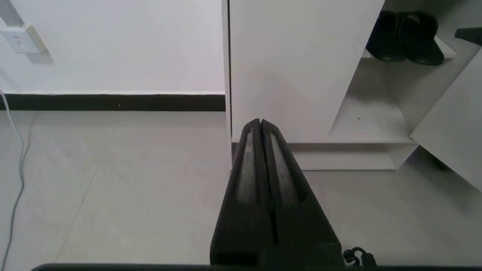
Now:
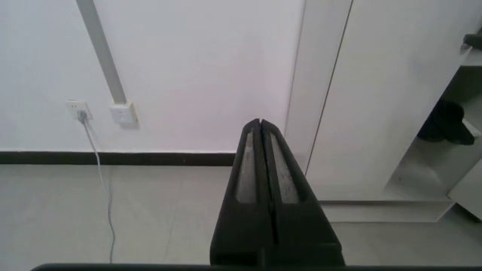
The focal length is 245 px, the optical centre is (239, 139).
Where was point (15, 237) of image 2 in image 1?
out of view
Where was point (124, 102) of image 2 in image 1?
[20, 24]
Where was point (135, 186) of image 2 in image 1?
[58, 132]
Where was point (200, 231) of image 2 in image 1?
[123, 181]
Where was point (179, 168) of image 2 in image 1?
[112, 114]
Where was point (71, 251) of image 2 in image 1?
out of view
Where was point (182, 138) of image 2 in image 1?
[108, 76]
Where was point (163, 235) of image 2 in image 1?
[79, 185]
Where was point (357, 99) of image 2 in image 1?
out of view
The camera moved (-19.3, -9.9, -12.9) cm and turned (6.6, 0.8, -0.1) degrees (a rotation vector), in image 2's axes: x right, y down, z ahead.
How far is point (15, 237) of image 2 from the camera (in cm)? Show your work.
Match in image 1: out of view, so can't triangulate
Estimated depth ≈ 71.8 cm
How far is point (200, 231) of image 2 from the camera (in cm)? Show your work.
Match in image 1: (123, 181)
Lens distortion: small
Corrected for the turn = (123, 181) rotated by (-6.6, -0.8, 0.1) degrees = (115, 211)
Disparity in x = 115 − 200 = -85 px
Pixels from centre = 115 − 239 = -124 px
Depth = (focal length × move right − pixels from centre × move ahead) / disparity = (245 × (-19.3) − (-124) × (-12.9)) / (-85) = (-4728.5 − 1599.6) / (-85) = -6328.1 / (-85) = 74.4 cm
